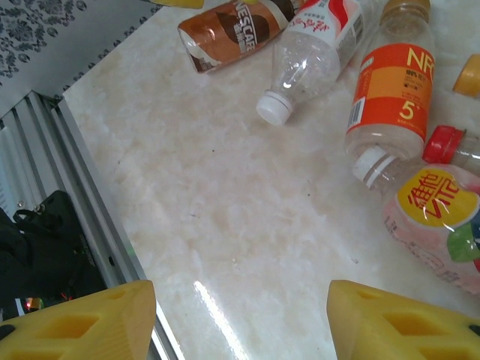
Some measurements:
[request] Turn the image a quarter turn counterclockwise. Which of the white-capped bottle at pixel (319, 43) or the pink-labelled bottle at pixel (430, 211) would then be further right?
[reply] the pink-labelled bottle
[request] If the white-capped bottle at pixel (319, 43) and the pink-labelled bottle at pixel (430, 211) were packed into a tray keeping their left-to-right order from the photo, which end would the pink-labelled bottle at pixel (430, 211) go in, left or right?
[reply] right
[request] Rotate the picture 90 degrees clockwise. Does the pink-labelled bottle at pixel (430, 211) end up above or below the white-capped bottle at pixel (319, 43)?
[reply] below
